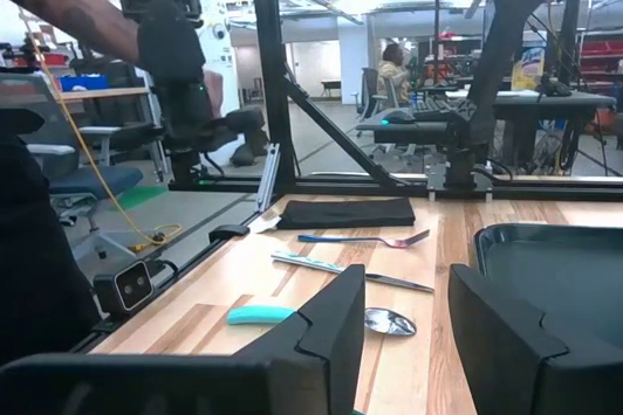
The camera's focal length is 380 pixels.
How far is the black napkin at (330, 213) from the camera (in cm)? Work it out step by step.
Real size ≈ 22.4 cm
Edge pixels: (281, 215), (412, 211)
Apparent size = √((412 - 281)² + (215 - 211)²) = 131 px
Depth = focal length × real size / apparent size = 380 × 22.4 / 131 = 65.0 cm
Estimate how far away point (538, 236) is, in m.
0.542
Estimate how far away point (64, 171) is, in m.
2.039
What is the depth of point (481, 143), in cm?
69.3
